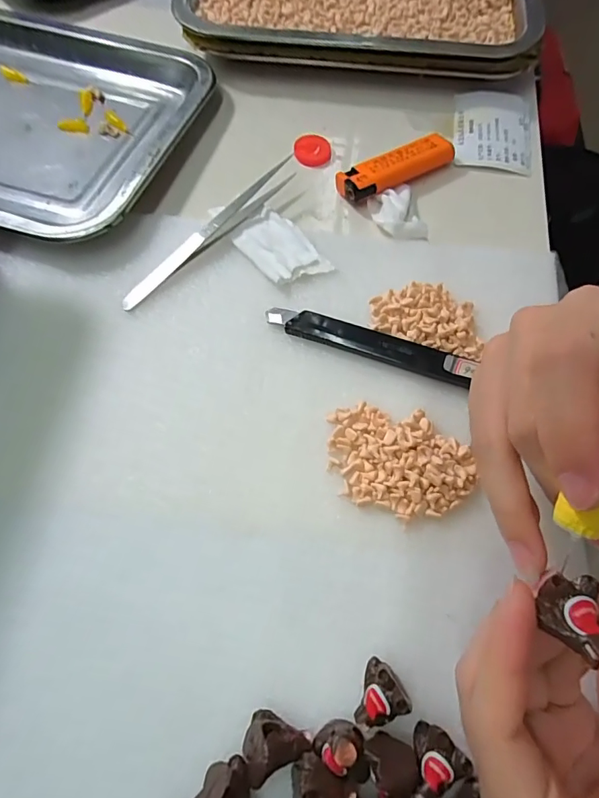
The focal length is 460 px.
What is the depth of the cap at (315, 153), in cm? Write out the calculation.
Opposite edges: (293, 151), (332, 151)
Actual span across the view ~ 2.6 cm
Span in the image = 332 - 293 = 39 px
Depth = focal length * actual span / span in the image = 460 * 2.6 / 39 = 30.7 cm
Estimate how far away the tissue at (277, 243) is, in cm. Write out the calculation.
Opposite edges: (266, 210), (324, 273)
Actual span across the view ~ 5.1 cm
Span in the image = sqrt((324 - 266)**2 + (273 - 210)**2) = 86 px
Depth = focal length * actual span / span in the image = 460 * 5.1 / 86 = 27.3 cm
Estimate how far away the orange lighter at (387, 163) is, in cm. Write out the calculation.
Opposite edges: (337, 191), (452, 144)
Actual span across the view ~ 8.2 cm
Span in the image = sqrt((452 - 337)**2 + (191 - 144)**2) = 124 px
Depth = focal length * actual span / span in the image = 460 * 8.2 / 124 = 30.4 cm
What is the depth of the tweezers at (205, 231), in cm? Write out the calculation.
Opposite edges: (123, 308), (292, 154)
Actual span across the view ~ 13.8 cm
Span in the image = sqrt((292 - 123)**2 + (308 - 154)**2) = 229 px
Depth = focal length * actual span / span in the image = 460 * 13.8 / 229 = 27.7 cm
